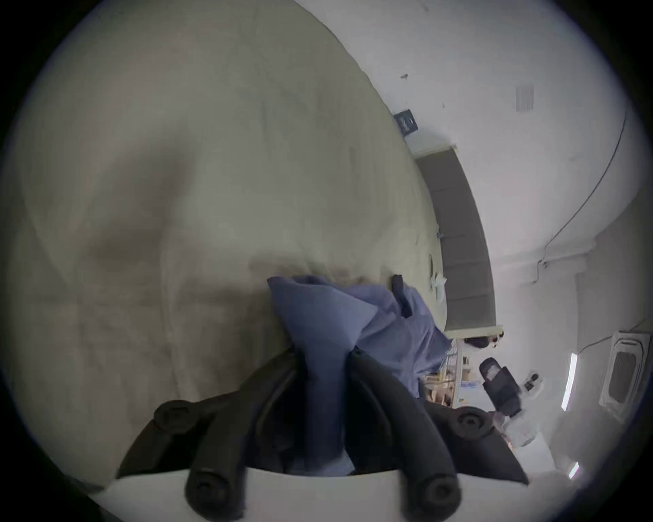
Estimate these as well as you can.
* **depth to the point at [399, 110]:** 852mm
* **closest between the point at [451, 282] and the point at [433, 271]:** the point at [433, 271]
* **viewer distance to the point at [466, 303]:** 772mm
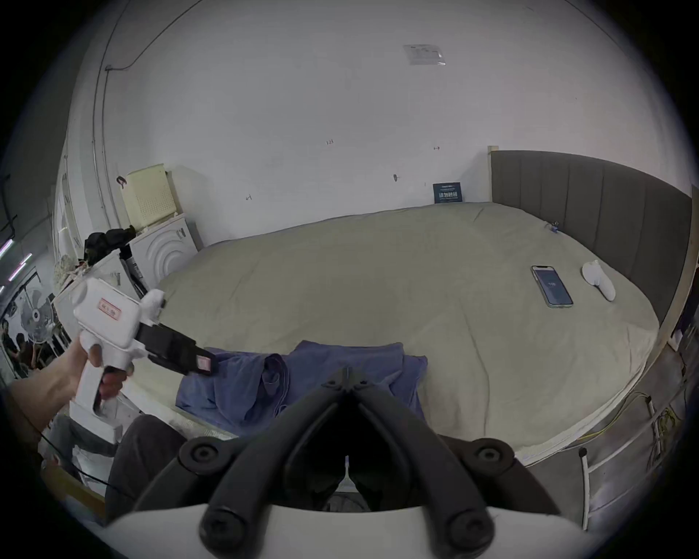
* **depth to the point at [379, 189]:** 1135mm
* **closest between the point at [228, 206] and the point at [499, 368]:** the point at [499, 368]
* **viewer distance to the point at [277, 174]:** 1150mm
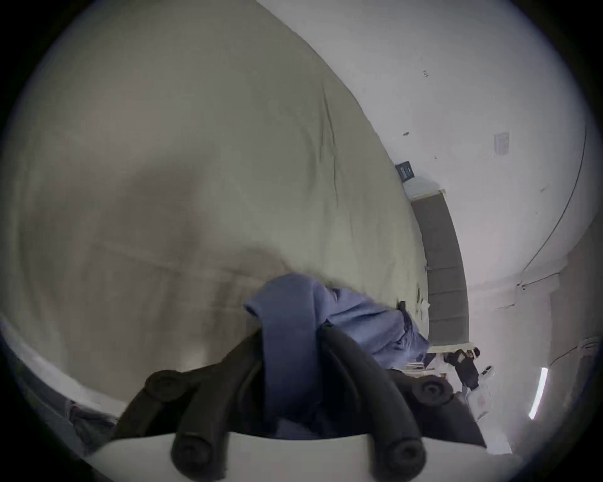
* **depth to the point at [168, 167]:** 85mm
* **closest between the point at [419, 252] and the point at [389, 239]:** the point at [389, 239]
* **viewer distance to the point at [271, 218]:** 144mm
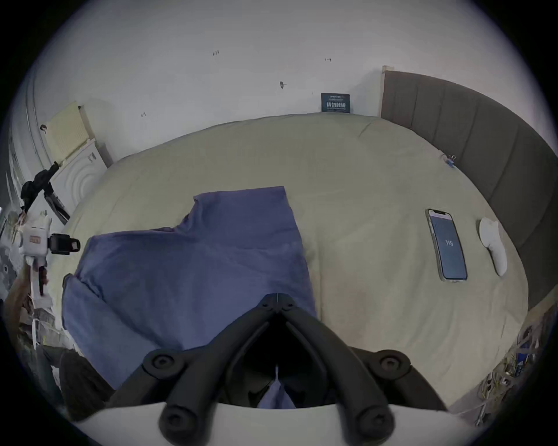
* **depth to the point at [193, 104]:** 749mm
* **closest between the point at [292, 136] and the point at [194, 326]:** the point at [194, 326]
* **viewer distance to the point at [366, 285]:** 180mm
